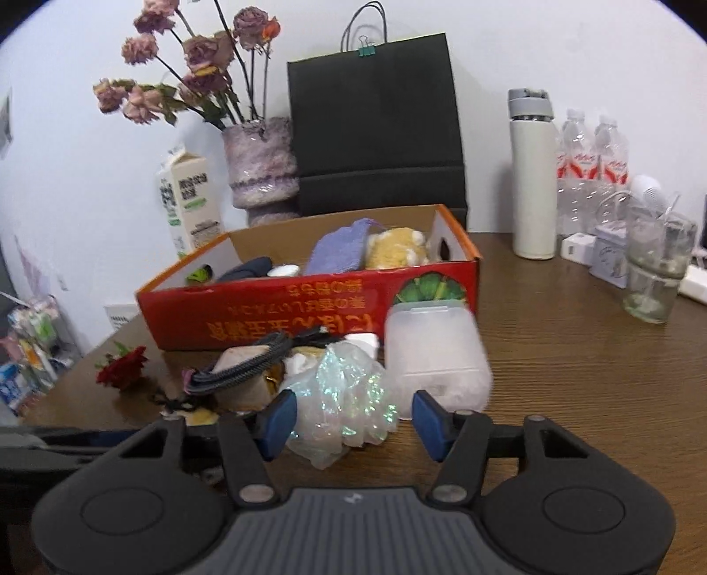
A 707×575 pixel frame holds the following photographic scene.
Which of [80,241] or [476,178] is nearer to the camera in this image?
[476,178]

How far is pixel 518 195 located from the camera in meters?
0.376

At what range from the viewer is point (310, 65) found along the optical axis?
15.21 inches

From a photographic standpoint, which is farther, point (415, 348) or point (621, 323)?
point (621, 323)

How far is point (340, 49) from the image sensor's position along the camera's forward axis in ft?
1.398

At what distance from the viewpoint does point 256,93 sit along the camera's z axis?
426 millimetres

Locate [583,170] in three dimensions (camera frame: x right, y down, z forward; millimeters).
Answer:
(358, -232, 385)

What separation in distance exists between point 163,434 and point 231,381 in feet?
0.406

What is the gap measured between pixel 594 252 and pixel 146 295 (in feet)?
1.680

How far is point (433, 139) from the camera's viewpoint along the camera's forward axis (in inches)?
15.39

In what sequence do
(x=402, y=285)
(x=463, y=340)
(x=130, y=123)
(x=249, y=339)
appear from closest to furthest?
(x=463, y=340) → (x=402, y=285) → (x=249, y=339) → (x=130, y=123)

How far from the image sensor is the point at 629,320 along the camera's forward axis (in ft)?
0.801

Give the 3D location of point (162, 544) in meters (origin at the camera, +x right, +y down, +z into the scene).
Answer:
(-0.031, 0.037, 0.037)

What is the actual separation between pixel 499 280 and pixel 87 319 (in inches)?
60.59

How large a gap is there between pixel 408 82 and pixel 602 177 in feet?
1.110

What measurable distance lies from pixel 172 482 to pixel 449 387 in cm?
15.9

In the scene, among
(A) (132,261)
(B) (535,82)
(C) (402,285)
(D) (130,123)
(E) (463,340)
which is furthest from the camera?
(A) (132,261)

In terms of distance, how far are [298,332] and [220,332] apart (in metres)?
0.078

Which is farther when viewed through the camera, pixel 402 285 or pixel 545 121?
pixel 545 121

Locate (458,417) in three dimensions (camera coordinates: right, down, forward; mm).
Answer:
(32, 31, 97)

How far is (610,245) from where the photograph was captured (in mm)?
299

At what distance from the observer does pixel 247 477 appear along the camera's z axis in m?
0.060

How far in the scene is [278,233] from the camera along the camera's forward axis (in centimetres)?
46.3
